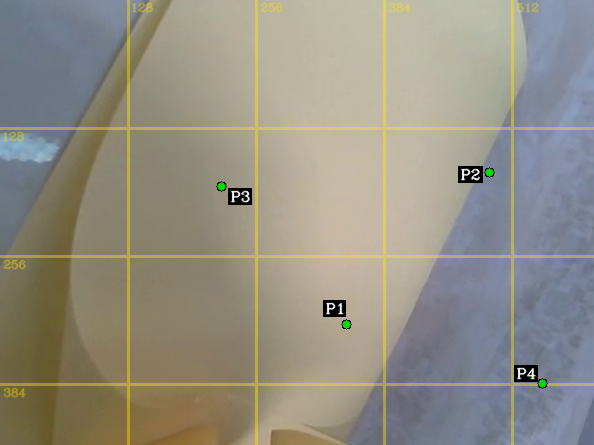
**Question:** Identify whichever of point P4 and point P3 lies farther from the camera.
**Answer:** Point P4

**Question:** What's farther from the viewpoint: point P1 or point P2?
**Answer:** Point P2

